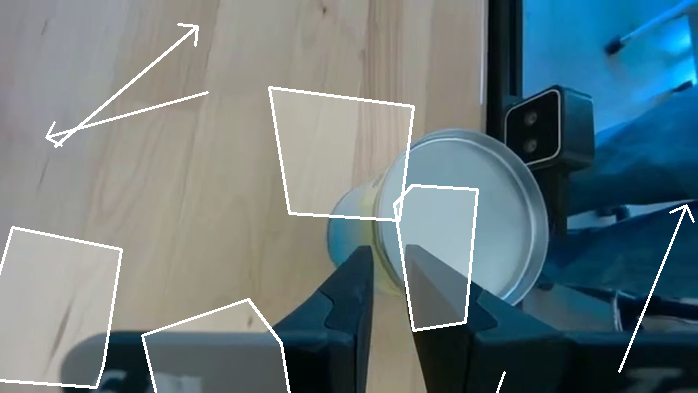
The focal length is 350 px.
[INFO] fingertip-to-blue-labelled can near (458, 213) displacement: 2.9 centimetres to the right; 0.7 centimetres up; 2.4 centimetres forward
